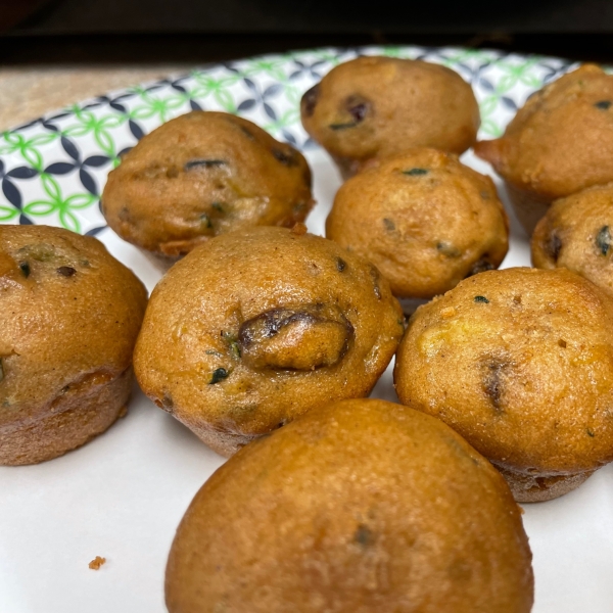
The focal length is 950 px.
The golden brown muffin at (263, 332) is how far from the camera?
About 163 mm.
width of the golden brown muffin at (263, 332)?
That'd be about 47 mm.
